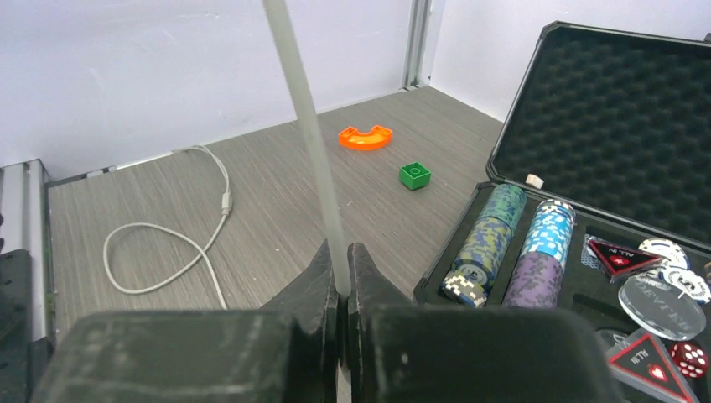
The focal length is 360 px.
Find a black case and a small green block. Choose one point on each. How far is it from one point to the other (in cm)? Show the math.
Black case: pixel (605, 132), depth ≈ 42.3 cm
Small green block: pixel (416, 175), depth ≈ 50.3 cm
Offset in the image plane ≈ 21.5 cm
Depth offset = 50.3 - 42.3 = 8.0 cm
Straight-line distance = √(offset in the image plane² + depth offset²) = √(21.5² + 8.0²) = 22.9 cm
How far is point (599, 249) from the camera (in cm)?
35.4
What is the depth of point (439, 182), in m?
0.525
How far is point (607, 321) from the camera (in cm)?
30.6
